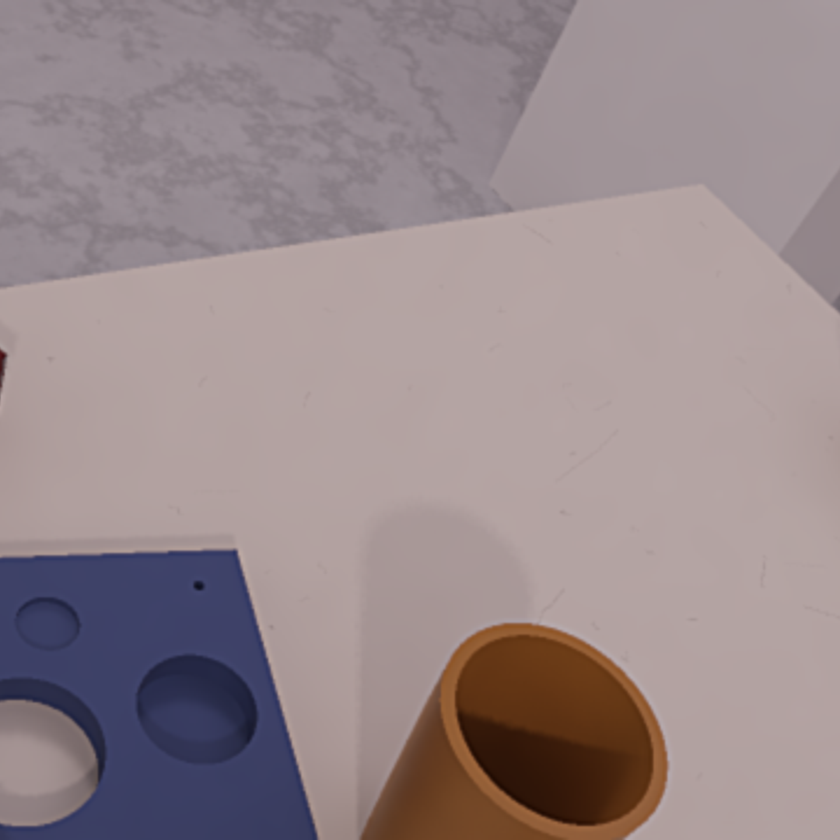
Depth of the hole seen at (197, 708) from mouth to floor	1.3cm
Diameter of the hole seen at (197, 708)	4.3cm
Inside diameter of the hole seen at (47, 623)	2.3cm
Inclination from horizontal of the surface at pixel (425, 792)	86°
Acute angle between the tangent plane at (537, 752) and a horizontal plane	85°
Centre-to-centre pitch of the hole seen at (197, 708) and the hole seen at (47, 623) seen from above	6.0cm
